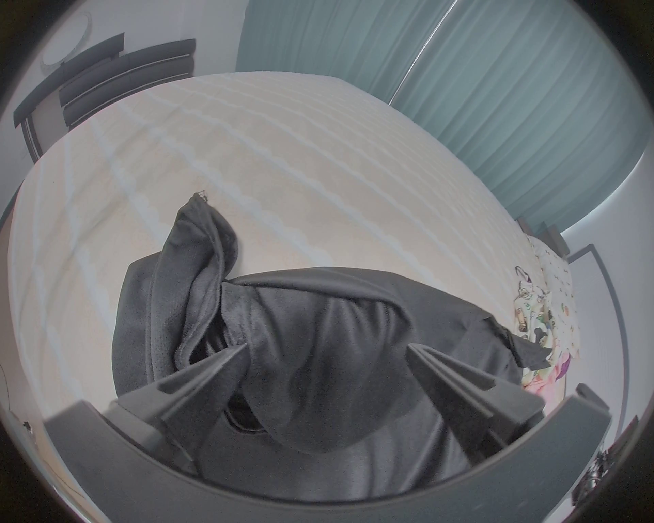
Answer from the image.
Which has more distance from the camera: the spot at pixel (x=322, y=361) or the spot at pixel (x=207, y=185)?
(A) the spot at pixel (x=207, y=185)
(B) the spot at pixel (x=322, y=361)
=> (A) the spot at pixel (x=207, y=185)
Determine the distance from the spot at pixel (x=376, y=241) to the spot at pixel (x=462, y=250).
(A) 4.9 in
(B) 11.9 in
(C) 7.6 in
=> (C) 7.6 in
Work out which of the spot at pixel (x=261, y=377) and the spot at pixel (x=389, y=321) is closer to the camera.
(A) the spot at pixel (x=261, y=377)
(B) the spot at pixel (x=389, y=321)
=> (A) the spot at pixel (x=261, y=377)
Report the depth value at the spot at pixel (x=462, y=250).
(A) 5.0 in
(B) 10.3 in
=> (B) 10.3 in
